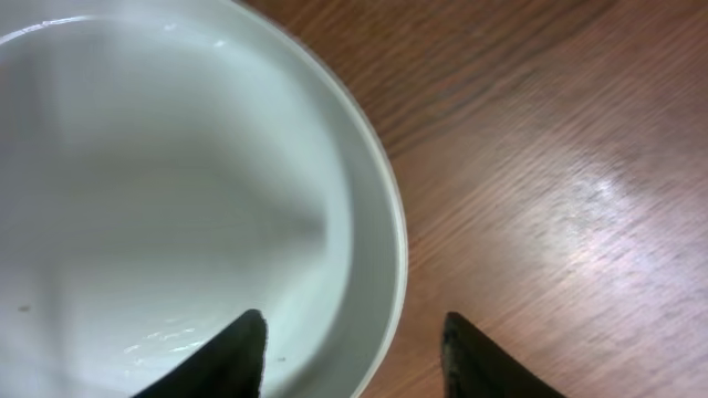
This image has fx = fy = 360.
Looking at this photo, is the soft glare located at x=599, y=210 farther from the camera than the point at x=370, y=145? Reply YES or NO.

YES

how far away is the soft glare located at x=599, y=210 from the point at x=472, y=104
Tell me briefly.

Roughly 2.7 inches in a straight line.

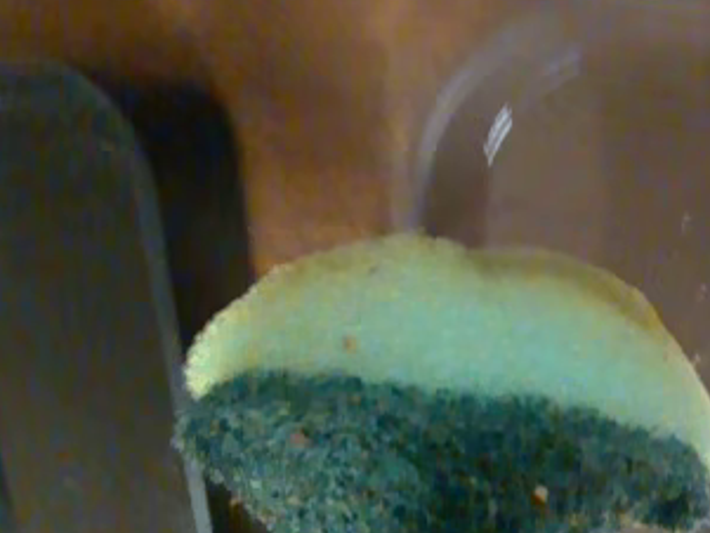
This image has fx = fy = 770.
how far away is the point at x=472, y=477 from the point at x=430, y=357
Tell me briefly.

Roughly 0.5 inches in a straight line.

